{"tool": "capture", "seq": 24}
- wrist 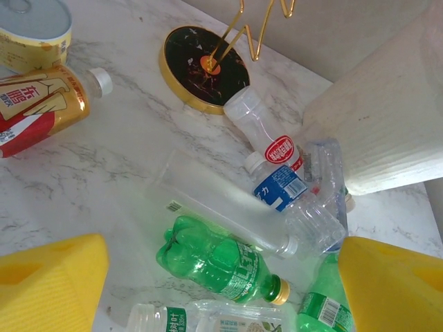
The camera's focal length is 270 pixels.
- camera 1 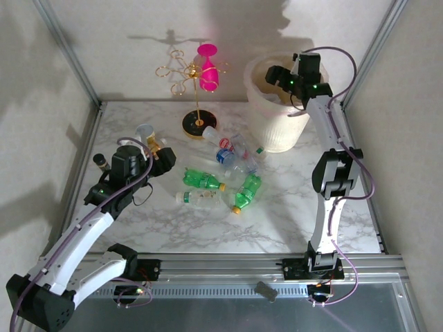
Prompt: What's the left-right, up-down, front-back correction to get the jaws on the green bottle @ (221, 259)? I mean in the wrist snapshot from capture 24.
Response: left 2 mm, down 148 mm, forward 125 mm

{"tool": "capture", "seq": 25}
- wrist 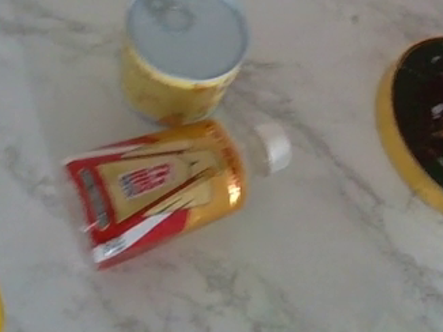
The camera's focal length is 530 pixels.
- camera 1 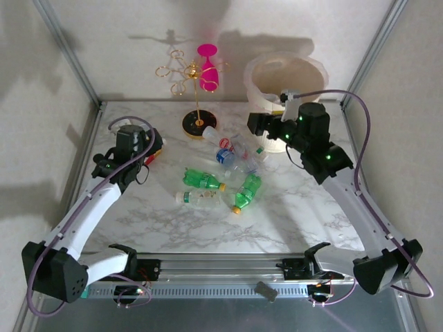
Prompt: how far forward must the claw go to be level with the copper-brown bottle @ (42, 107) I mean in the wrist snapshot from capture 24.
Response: 167 mm

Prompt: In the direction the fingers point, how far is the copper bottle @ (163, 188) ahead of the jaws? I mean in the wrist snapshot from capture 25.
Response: 156 mm

